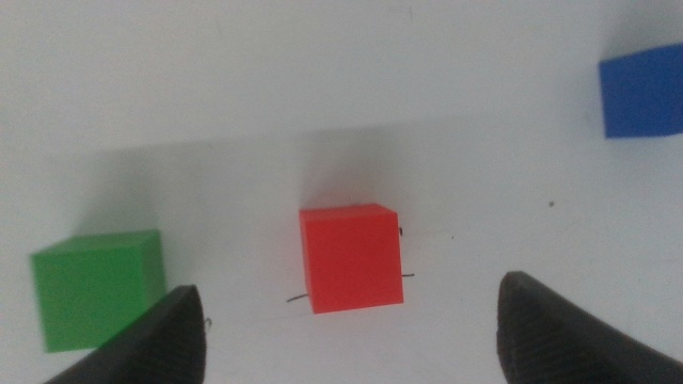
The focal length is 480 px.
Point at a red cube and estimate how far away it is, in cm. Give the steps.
Location: (351, 256)
Edge pixels: (304, 262), (401, 252)
Size in pixels = √((401 − 304)² + (262 − 252)²) = 98 px
Actual size ≈ 4.8 cm
Depth = focal length × actual size / size in pixels = 480 × 4.8 / 98 = 23.5 cm
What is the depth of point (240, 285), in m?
0.293
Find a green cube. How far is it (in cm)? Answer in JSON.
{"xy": [99, 288], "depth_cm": 23.2}
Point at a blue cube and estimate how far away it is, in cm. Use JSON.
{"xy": [640, 90], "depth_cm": 29.8}
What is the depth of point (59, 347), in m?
0.231
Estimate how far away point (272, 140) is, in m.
0.290
